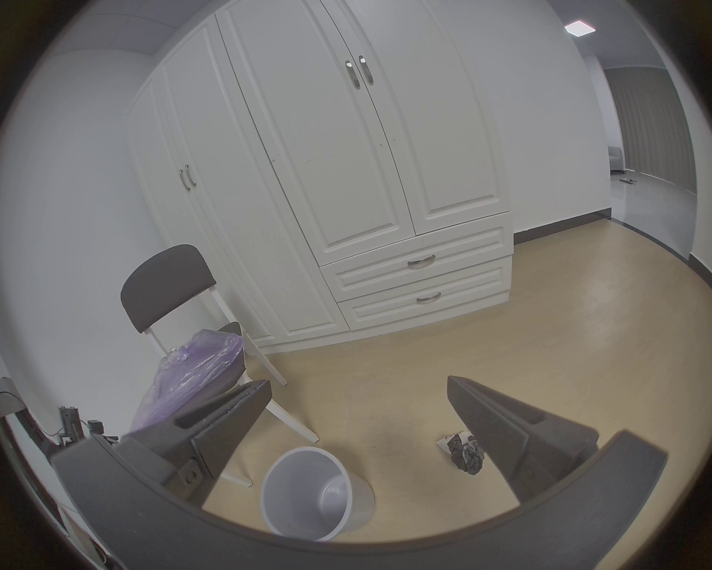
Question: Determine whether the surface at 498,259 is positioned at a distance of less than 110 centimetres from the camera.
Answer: Yes

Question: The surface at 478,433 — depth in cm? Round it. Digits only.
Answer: 6

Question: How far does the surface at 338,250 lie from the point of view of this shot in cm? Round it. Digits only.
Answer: 73

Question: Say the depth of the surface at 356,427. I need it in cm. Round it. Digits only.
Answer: 59

